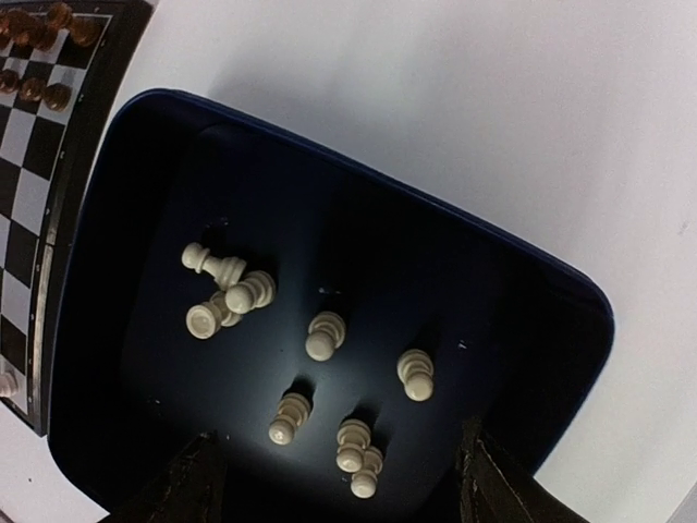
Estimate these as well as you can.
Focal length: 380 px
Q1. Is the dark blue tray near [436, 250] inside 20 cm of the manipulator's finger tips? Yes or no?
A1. Yes

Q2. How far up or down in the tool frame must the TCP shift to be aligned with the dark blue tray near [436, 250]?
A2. Up: 2.4 cm

